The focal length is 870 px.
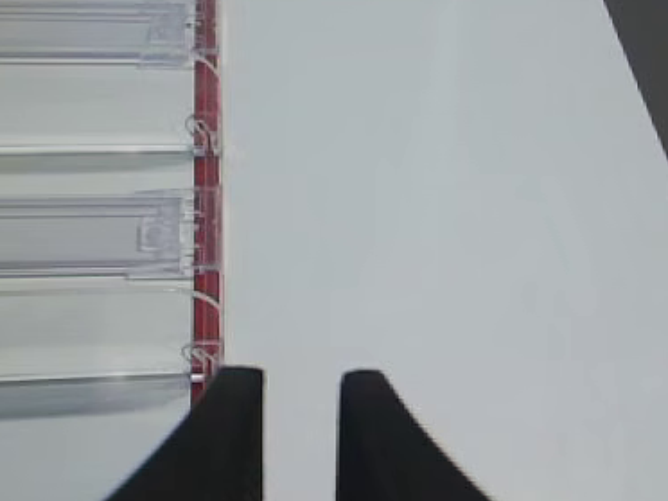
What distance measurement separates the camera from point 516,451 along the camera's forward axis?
307 millimetres

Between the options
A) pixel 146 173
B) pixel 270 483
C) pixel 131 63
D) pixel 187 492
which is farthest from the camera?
pixel 131 63

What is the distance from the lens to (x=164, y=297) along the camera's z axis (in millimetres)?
328

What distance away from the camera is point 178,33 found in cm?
41.1

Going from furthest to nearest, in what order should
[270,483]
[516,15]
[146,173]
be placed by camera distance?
[516,15] → [146,173] → [270,483]

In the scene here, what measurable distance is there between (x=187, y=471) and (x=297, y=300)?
0.24 meters

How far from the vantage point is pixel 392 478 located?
88 millimetres

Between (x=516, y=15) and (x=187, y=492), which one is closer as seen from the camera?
(x=187, y=492)

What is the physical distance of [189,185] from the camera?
0.36 metres

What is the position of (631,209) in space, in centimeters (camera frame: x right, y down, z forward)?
(12.6, -1.8, 37.5)

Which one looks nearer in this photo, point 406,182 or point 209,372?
point 209,372

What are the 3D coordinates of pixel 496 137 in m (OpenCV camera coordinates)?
(0.072, -0.050, 0.392)

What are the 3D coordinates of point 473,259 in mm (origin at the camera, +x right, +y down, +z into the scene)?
(56, 4, 352)

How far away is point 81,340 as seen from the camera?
315 millimetres

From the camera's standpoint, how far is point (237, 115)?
1.263 feet

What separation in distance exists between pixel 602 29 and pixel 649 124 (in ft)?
0.21

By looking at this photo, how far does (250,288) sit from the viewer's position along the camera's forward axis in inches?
13.17

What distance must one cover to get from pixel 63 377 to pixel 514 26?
0.27 meters

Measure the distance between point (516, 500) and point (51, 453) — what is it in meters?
0.15

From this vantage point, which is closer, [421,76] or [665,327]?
[665,327]

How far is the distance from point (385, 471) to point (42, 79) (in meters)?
0.34

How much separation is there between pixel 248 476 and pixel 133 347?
224 millimetres

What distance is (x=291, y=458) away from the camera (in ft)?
0.97
